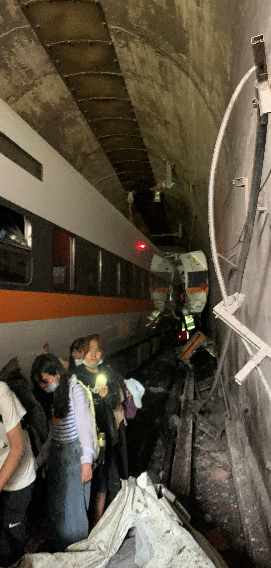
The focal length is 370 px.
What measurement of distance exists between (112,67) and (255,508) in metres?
6.68

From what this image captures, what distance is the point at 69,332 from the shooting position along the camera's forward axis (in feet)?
13.2

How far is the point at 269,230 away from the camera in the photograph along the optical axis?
7.51ft

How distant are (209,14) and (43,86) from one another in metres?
3.90

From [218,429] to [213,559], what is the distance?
10.9 ft

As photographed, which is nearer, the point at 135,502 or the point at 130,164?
the point at 135,502

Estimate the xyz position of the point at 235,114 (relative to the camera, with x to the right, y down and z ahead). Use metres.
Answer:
(0.99, -1.68, 3.62)

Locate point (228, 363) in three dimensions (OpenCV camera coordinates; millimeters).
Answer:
(1474, 1257, 5805)

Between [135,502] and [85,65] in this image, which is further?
[85,65]

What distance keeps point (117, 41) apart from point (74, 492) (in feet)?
19.6

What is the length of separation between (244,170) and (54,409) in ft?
8.21

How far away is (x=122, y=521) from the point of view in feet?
7.87

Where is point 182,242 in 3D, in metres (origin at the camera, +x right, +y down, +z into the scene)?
(2.55, -2.29, 20.03)

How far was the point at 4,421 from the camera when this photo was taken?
214 centimetres

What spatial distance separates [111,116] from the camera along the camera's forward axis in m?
7.85

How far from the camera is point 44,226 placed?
3555 millimetres

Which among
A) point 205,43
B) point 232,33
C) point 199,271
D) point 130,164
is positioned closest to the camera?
point 232,33

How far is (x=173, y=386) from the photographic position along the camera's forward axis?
28.0 ft

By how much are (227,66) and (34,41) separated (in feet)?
11.6

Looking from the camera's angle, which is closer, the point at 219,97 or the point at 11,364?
the point at 11,364

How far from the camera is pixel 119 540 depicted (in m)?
2.35

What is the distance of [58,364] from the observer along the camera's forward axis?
272 cm

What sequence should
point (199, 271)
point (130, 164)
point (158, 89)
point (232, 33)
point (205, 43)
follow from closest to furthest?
point (232, 33)
point (205, 43)
point (158, 89)
point (130, 164)
point (199, 271)
